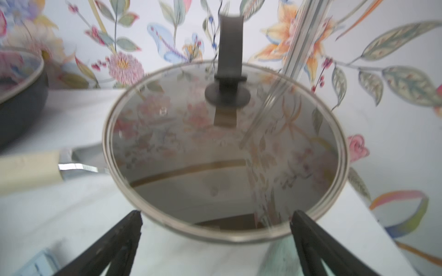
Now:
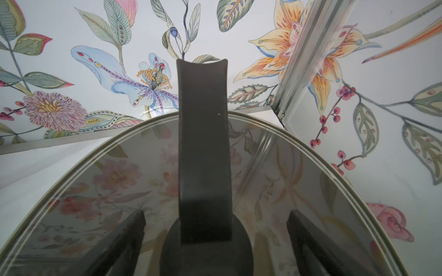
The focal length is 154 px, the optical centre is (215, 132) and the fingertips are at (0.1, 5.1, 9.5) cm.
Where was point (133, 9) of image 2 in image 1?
[189, 2]
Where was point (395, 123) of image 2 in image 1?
[354, 73]
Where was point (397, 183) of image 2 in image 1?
[357, 115]
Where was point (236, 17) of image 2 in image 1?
[252, 12]
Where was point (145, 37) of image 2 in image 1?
[193, 21]
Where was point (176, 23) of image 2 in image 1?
[213, 13]
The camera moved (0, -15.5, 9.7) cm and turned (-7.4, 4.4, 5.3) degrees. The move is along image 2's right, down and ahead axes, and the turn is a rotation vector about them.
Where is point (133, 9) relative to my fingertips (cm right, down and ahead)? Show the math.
Same point in image 1: (189, 2)
Lens distortion: small, but non-square pixels can throw off triangulation
Estimated depth ≈ 21.2 cm
Right of the camera ≈ -11.4 cm
Down from the camera ≈ -15.8 cm
Offset = (right, down, depth) - fingertips = (-11.4, -15.8, 21.2) - (0.1, 5.1, 9.5) = (-11.5, -20.9, 11.7) cm
Between the fingers? no
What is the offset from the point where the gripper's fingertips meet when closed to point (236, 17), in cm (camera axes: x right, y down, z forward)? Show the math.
Same point in image 1: (252, 12)
Lens distortion: small, but non-square pixels can throw off triangulation
Estimated depth ≈ 24.5 cm
Right of the camera ≈ 3.4 cm
Down from the camera ≈ -17.0 cm
Offset = (right, down, depth) - fingertips = (3.4, -17.0, 24.5) - (0.1, 5.1, 9.5) = (3.3, -22.1, 15.0) cm
Between the fingers? no
